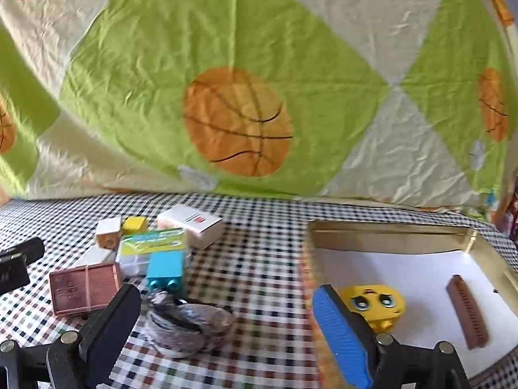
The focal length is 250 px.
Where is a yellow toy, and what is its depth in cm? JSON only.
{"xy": [380, 304], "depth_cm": 15.5}
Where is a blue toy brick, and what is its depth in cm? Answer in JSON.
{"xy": [164, 266], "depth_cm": 21.3}
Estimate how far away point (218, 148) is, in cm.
33.8
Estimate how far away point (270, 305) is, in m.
0.21
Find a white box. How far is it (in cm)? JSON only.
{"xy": [203, 228], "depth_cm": 28.0}
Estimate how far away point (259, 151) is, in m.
0.34
